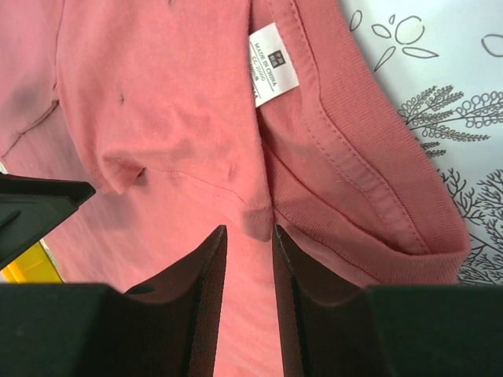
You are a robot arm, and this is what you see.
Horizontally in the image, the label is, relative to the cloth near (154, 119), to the right.
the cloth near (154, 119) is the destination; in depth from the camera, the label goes farther
